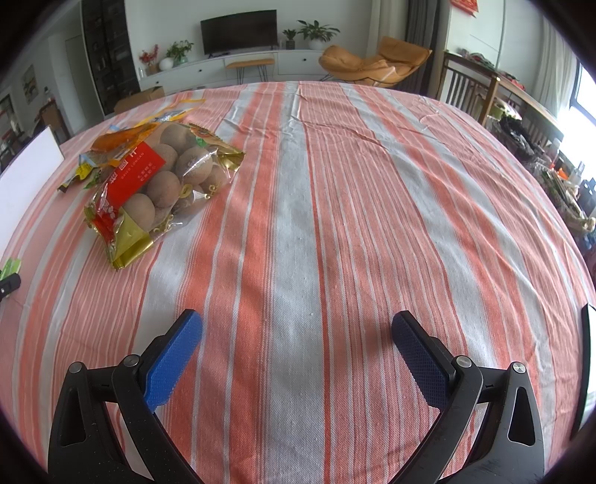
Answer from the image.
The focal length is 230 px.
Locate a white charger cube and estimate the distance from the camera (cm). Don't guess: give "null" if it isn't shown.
null
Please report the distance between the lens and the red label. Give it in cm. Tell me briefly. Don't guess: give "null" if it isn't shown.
It's 11.8 cm away.
